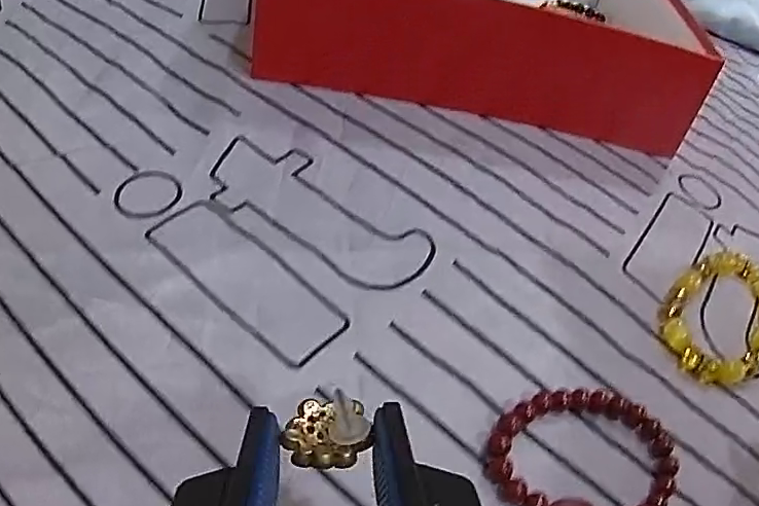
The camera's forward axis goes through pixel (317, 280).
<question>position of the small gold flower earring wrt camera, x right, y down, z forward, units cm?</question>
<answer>[-0.2, 3.7, 12.6]</answer>
